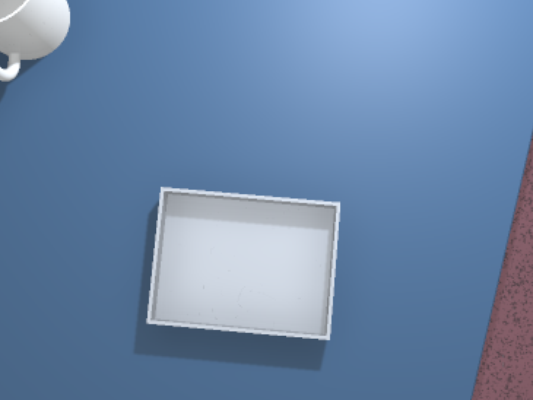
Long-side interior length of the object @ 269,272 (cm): 15.3 centimetres
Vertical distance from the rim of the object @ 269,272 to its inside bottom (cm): 2.2 centimetres
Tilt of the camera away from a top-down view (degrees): 7°
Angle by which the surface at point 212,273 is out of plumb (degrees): 90°
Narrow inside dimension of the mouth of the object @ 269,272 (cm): 11.4 centimetres
